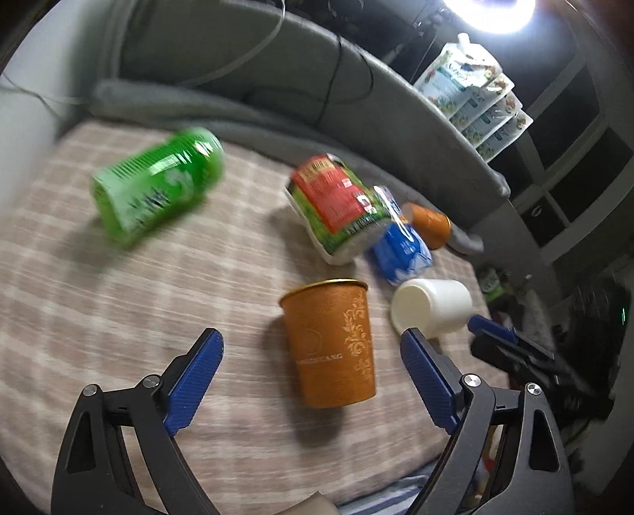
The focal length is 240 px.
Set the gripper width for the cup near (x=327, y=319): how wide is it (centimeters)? 5.7 centimeters
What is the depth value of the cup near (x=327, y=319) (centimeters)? 15.5 centimeters
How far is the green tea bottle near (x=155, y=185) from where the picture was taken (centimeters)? 14.5 centimeters
